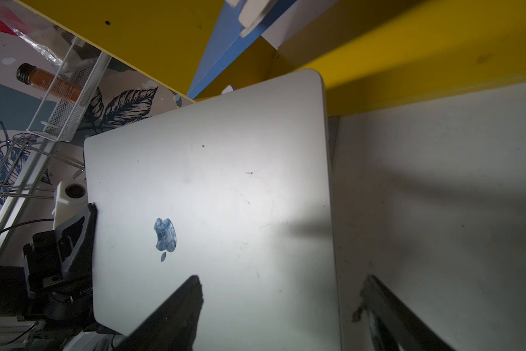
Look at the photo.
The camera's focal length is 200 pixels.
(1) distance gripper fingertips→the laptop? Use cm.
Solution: roughly 9.0cm
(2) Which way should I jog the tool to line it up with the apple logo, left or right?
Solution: left
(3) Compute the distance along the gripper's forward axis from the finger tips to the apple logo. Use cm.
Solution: roughly 7.2cm
